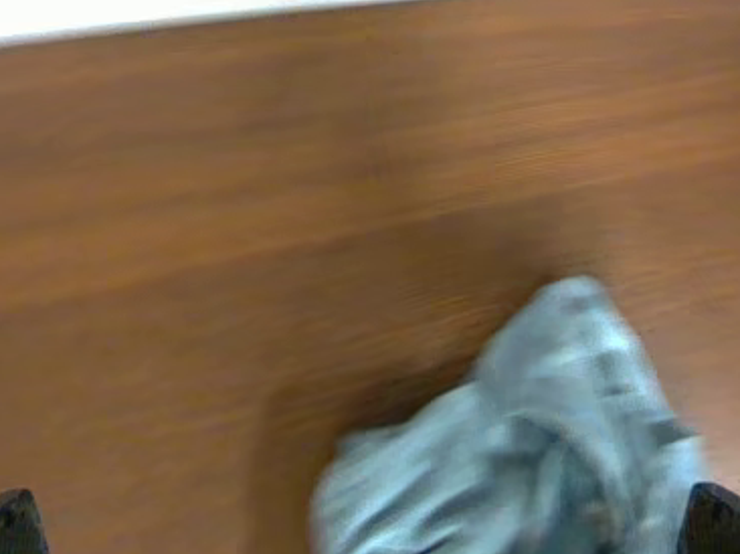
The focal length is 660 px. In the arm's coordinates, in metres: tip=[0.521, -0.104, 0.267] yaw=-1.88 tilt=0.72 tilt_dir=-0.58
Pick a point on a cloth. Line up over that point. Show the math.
Cloth: at (498, 508)
Going straight down, the gripper lands at: (247, 467)
Error right in the image ≈ 0.121 m
Error up in the image ≈ -0.018 m
Image right, in the arm's axes = (cos(yaw), sin(yaw)) = (cos(-1.88), sin(-1.88)) = (-0.304, -0.953)
Image up, in the arm's axes = (-sin(yaw), cos(yaw)) = (0.953, -0.304)
Move = error right · image right + error up · image up = 0.121 · (-0.304, -0.953) + (-0.018) · (0.953, -0.304) = (-0.054, -0.110) m
New position = tip + move = (0.521, -0.104) + (-0.054, -0.110) = (0.467, -0.214) m
Length of the move = √((-0.054)² + (-0.110)²) = 0.123 m
Lined up before moving (within 0.02 m)? 0.123 ≥ 0.02, so no
